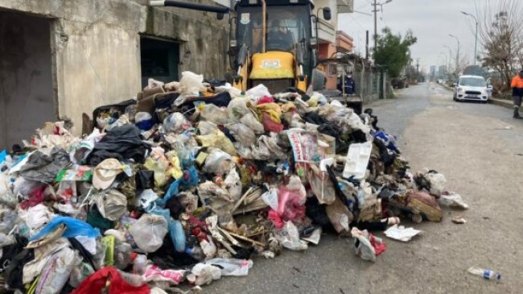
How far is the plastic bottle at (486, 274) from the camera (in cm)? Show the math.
Edges: (467, 271), (501, 276)
Physical span ≈ 27.4 cm
Span in the image = √((501 - 467)² + (276 - 271)²) = 34 px
Focal length ≈ 460 px
Depth = focal length × physical span / span in the image = 460 × 27.4 / 34 = 370.7 cm
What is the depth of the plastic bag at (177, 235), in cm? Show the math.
Edges: (172, 219), (183, 251)
Physical span ≈ 29.7 cm
Span in the image = √((183 - 172)² + (251 - 219)²) = 34 px
Depth = focal length × physical span / span in the image = 460 × 29.7 / 34 = 401.8 cm
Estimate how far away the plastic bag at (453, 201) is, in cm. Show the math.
Edges: (438, 200), (468, 204)
Physical span ≈ 34.8 cm
Span in the image = √((468 - 438)² + (204 - 200)²) = 30 px
Depth = focal length × physical span / span in the image = 460 × 34.8 / 30 = 533.6 cm
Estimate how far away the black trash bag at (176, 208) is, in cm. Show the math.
Edges: (167, 199), (179, 218)
Physical span ≈ 19.9 cm
Span in the image = √((179 - 167)² + (218 - 199)²) = 22 px
Depth = focal length × physical span / span in the image = 460 × 19.9 / 22 = 416.1 cm
